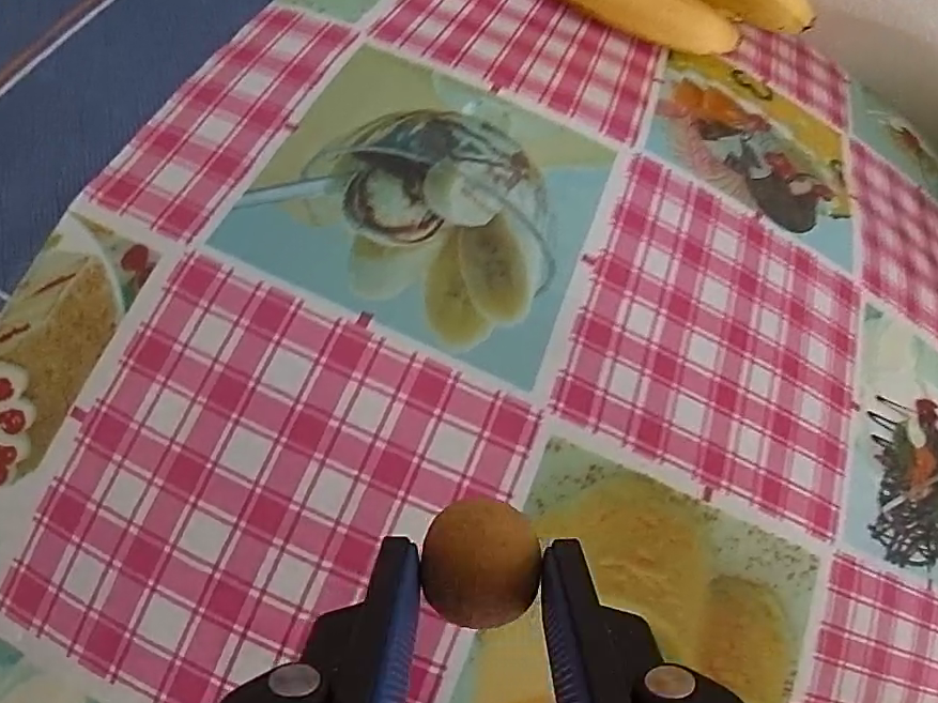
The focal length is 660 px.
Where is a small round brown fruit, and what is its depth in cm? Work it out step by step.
Pixel: (480, 564)
Edge pixels: (477, 630), (484, 497)
Span in pixels = sqrt((484 - 477)^2 + (630 - 497)^2) = 133 px
Physical span ≈ 2.4 cm
Depth = focal length * physical span / span in pixels = 660 * 2.4 / 133 = 11.9 cm
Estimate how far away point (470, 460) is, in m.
0.192
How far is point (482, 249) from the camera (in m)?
0.221
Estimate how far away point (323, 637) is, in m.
0.087
